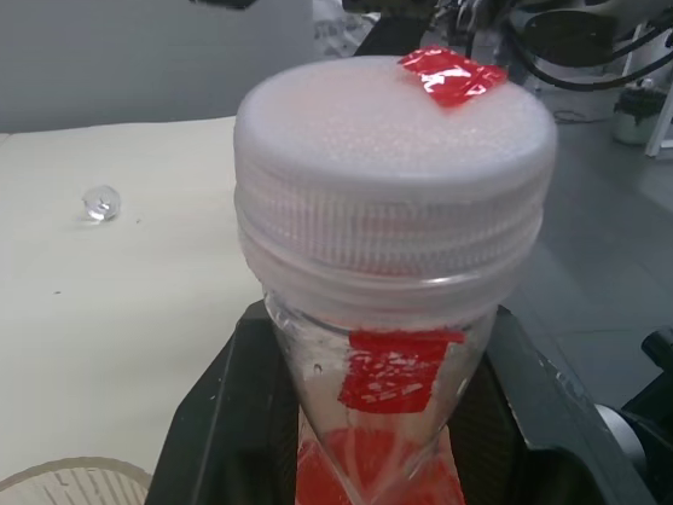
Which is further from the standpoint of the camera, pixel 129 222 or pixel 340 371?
pixel 129 222

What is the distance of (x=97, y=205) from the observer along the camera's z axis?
41.1 cm

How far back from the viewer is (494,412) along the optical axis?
6.1 cm

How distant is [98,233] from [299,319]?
384 mm

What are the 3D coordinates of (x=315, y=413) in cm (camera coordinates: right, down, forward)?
(-0.3, 2.3, 6.8)

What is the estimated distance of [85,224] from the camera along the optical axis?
403 mm

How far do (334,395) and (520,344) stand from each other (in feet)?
0.087

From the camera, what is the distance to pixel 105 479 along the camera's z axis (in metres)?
0.134

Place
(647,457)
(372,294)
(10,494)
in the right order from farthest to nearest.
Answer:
(647,457)
(10,494)
(372,294)

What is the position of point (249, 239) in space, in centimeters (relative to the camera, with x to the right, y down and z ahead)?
(-1.1, -0.2, 5.7)

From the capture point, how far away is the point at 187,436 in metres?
0.058

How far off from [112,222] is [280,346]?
38.8 centimetres

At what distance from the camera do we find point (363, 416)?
0.212 feet

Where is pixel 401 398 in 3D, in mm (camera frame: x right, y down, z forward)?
(8, 19, 62)

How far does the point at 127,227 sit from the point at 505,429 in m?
0.396

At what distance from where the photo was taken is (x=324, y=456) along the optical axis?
0.256ft

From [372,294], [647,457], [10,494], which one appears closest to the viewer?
[372,294]

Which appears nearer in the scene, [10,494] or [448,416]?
[448,416]

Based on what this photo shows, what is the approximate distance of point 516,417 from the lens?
0.190 feet

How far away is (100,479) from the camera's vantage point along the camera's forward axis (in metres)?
0.134

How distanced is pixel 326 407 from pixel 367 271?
0.080 feet
